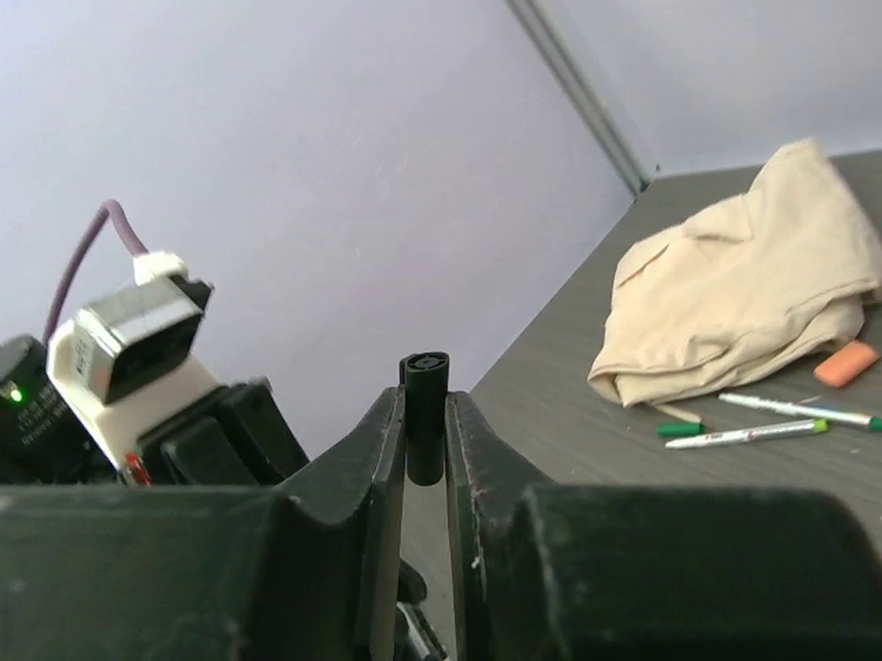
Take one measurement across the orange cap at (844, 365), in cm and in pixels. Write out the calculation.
Physical size ≈ 4.4 cm
Edges: (823, 382), (870, 346)
Size in the image = sqrt((870 - 823)^2 + (382 - 346)^2) = 59 px
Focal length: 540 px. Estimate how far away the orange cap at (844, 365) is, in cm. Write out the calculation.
Depth = focal length * physical size / size in the image = 540 * 4.4 / 59 = 40.3 cm
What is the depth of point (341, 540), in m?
0.046
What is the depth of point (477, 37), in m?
0.794
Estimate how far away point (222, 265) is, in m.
0.716
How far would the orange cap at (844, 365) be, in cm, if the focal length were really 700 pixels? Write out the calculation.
Depth = focal length * physical size / size in the image = 700 * 4.4 / 59 = 52.2 cm
